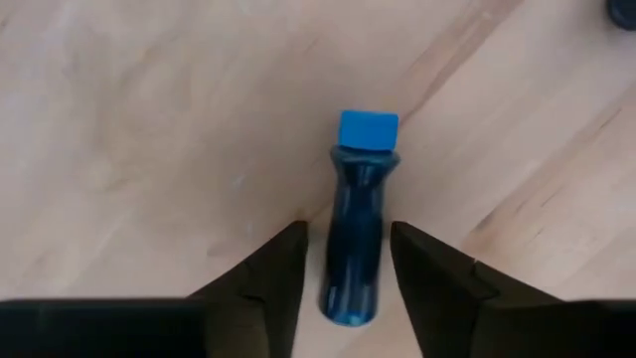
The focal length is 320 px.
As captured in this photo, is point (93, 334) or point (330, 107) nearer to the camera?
point (93, 334)

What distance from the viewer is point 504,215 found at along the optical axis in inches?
4.37

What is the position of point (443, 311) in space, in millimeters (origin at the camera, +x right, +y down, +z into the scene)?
(27, 28, 70)

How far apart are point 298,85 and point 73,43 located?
0.06 metres

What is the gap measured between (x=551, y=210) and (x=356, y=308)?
78 millimetres

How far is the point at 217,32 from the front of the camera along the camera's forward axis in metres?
0.09

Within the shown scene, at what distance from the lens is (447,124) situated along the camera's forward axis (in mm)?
99

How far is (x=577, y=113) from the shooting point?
0.10 m

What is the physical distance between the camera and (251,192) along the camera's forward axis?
0.10 meters

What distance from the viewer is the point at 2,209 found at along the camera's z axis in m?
0.09

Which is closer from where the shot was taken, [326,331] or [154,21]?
[154,21]

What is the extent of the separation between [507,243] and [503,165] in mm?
30

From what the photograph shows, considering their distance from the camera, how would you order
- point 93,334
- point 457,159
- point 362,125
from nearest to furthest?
1. point 93,334
2. point 362,125
3. point 457,159

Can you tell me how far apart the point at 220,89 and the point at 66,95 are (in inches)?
1.62

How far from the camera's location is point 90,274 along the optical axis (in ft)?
0.34

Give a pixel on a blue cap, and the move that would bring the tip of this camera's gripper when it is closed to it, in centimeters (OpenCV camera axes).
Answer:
[368,130], offset (0.2, -3.2, -3.0)

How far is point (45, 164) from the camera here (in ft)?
0.30

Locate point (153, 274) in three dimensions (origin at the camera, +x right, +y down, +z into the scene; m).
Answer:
(-0.055, 0.031, 0.105)
